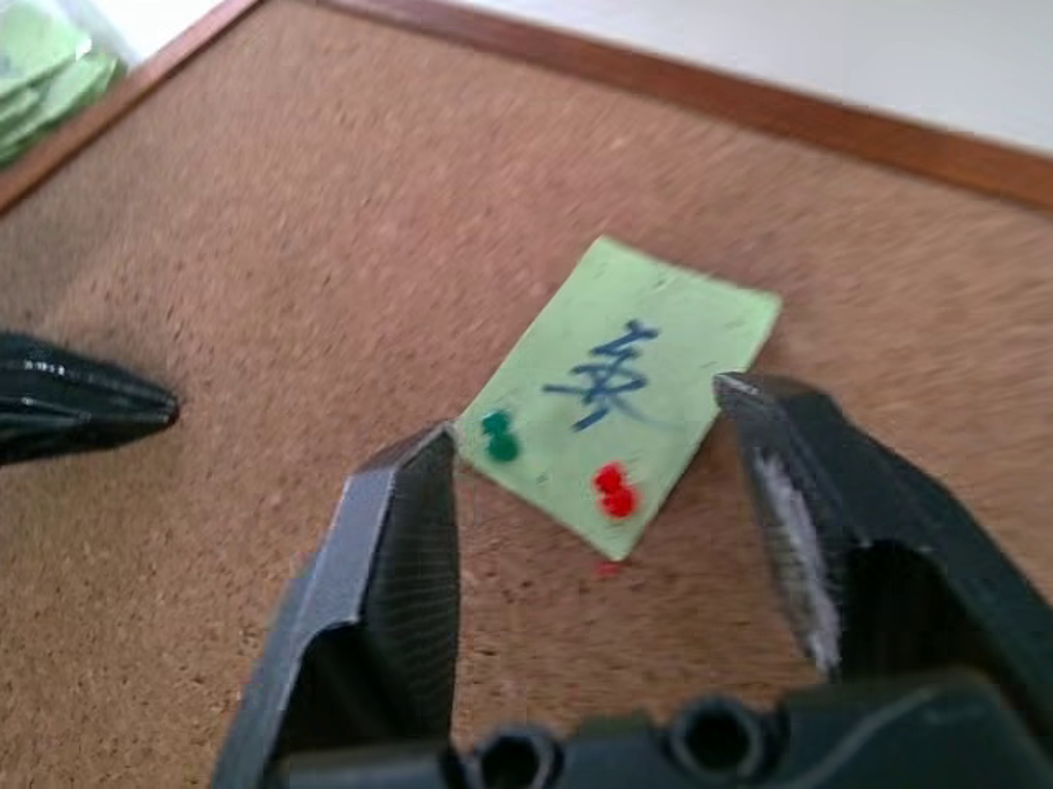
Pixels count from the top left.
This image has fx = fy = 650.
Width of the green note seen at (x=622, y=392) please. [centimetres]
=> 5.3cm.
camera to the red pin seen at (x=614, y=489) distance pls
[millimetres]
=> 144mm.
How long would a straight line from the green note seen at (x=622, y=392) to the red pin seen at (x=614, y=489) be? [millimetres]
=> 25mm.
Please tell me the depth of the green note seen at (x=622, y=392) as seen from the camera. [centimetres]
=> 15.7cm.
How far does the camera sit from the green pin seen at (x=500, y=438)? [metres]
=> 0.155m.
